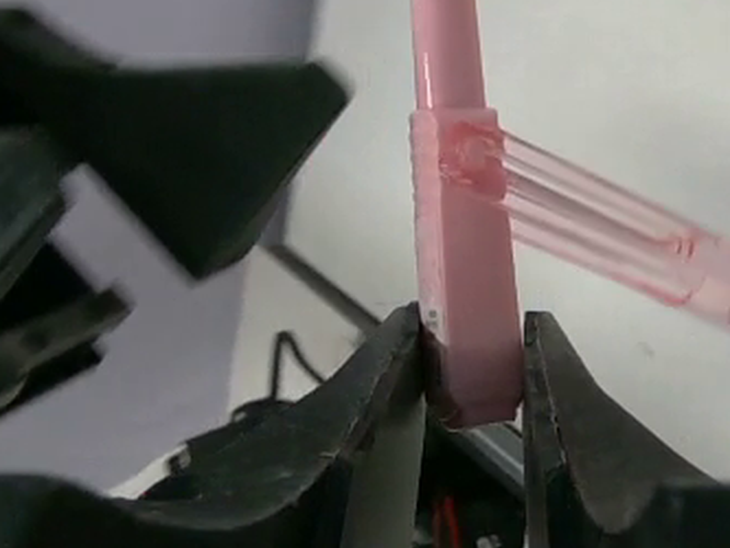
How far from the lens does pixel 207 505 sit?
0.073 m

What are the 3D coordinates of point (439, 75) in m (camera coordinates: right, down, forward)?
(0.012, -0.032, 0.138)

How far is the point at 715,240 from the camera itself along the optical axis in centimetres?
35.9

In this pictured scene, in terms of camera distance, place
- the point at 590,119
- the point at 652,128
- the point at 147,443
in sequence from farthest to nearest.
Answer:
the point at 147,443
the point at 590,119
the point at 652,128

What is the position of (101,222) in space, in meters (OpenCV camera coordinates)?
(-0.205, -0.042, 0.722)

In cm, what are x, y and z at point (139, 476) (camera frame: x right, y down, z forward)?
(-19.9, 18.1, 82.9)

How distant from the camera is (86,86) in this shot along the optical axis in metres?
0.239

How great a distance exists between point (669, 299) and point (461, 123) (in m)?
0.281

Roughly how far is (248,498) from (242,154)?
6.19 inches

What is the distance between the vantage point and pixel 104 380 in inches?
30.57

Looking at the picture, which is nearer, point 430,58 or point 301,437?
point 301,437

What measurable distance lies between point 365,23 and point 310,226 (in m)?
0.171

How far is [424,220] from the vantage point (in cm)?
13.8

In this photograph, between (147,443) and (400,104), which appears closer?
(400,104)

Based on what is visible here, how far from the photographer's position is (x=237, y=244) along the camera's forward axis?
0.238 m

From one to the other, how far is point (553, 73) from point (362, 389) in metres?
0.378

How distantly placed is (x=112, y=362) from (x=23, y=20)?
549mm

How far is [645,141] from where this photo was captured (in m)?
0.397

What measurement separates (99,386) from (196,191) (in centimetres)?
58.4

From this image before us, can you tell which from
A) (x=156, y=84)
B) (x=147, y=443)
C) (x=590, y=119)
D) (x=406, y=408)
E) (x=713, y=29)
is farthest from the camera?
(x=147, y=443)

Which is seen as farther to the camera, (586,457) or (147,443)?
(147,443)

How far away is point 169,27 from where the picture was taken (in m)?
0.687

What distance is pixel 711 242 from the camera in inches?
14.30
